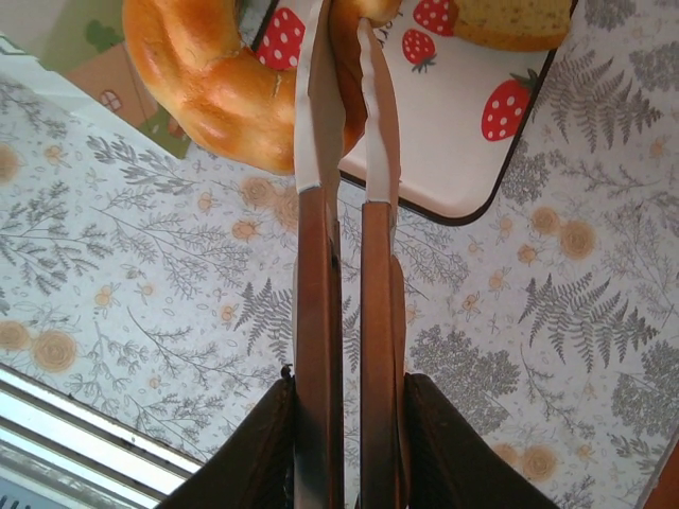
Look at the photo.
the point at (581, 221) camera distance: 42.6 cm
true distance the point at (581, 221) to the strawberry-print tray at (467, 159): 13.9 cm
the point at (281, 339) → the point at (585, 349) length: 31.6 cm
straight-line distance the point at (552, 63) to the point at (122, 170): 43.8 cm
